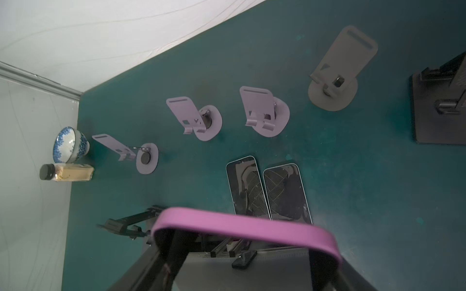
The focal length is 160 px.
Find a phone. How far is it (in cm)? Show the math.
Location: (248, 195)
Opposite edges: (231, 194), (262, 186)
Apparent size = √((262 - 231)² + (194 - 186)²) = 32 px
Physical size ≈ 7.1 cm
Distance from the camera = focal length × physical size / apparent size = 160 × 7.1 / 32 = 35.5 cm
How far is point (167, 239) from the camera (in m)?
0.066
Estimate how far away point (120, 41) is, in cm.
48.9
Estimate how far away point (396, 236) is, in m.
0.253
